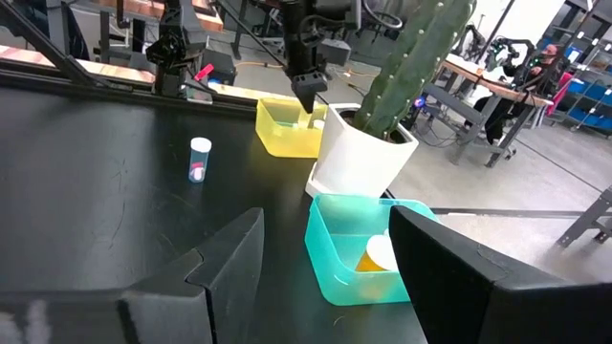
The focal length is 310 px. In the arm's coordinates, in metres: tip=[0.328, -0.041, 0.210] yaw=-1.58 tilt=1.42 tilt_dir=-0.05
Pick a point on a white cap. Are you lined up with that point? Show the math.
White cap: at (201, 143)
Where the gripper would land if lowered vertically: below the picture
Offset right in the picture: about -0.115 m
Offset up in the picture: about 0.298 m
Picture right, in the arm's axes = (cos(yaw), sin(yaw)) = (cos(-1.58), sin(-1.58)) = (-0.009, -1.000)
Picture up, in the arm's axes = (-sin(yaw), cos(yaw)) = (1.000, -0.009)
Move = offset right * picture right + offset up * picture up = -0.115 * (-0.009, -1.000) + 0.298 * (1.000, -0.009) = (0.299, 0.112) m
Target = tip + move = (0.328, -0.041) + (0.299, 0.112) = (0.627, 0.071) m
Distance to move = sqrt(0.299^2 + 0.112^2) = 0.319 m
Lined up (within 0.02 m)? 0.319 >= 0.02, so no
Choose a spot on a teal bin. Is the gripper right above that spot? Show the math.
Teal bin: at (349, 218)
Where the gripper would land if lowered vertically: below the picture
Offset right in the picture: about 0.106 m
Offset up in the picture: about 0.254 m
Picture right, in the arm's axes = (cos(yaw), sin(yaw)) = (cos(-1.58), sin(-1.58)) = (-0.009, -1.000)
Picture up, in the arm's axes = (-sin(yaw), cos(yaw)) = (1.000, -0.009)
Move = offset right * picture right + offset up * picture up = 0.106 * (-0.009, -1.000) + 0.254 * (1.000, -0.009) = (0.253, -0.108) m
Target = tip + move = (0.328, -0.041) + (0.253, -0.108) = (0.581, -0.149) m
Distance to move = sqrt(0.253^2 + (-0.108)^2) = 0.275 m
Lined up (within 0.02 m)? 0.275 >= 0.02, so no
